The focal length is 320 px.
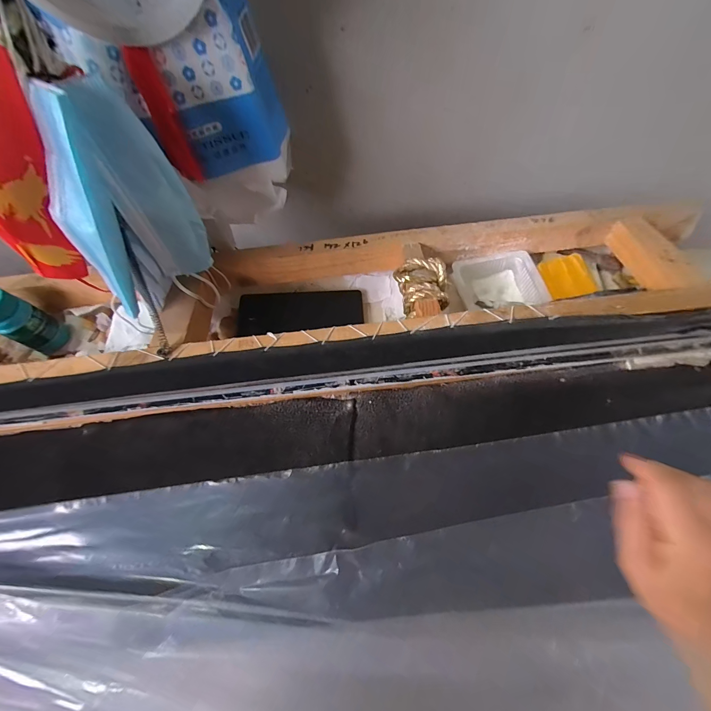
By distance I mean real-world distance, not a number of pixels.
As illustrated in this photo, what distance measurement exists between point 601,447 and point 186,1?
536 mm

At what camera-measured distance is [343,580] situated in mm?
295

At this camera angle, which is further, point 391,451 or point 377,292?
point 377,292

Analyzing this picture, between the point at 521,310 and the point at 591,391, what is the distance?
5.69 inches

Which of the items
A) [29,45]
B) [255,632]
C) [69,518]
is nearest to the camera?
[29,45]

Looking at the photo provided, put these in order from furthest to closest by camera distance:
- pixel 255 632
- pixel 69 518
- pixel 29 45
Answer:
pixel 69 518 > pixel 255 632 > pixel 29 45

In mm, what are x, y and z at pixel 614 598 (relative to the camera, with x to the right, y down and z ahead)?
(235, 220, 289)

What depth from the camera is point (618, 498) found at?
26.8 cm

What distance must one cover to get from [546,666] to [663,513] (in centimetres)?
18.2

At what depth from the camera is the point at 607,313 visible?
307mm

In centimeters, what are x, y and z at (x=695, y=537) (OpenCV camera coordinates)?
(24.3, 13.0, 22.8)

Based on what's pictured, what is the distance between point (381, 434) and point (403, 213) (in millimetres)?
408

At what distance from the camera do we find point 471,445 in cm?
34.4

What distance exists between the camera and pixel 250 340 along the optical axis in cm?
31.9

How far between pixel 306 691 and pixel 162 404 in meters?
0.310

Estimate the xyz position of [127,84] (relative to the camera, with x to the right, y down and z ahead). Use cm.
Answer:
(-19.8, -23.5, 27.7)

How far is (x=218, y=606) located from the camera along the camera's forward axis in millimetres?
293

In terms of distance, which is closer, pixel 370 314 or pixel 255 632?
pixel 255 632

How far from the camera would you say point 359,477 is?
33.7cm

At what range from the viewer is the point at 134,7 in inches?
9.46

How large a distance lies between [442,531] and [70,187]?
16.82 inches

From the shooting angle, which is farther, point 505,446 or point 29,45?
point 505,446

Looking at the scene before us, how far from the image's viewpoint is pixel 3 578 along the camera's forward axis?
1.009 ft
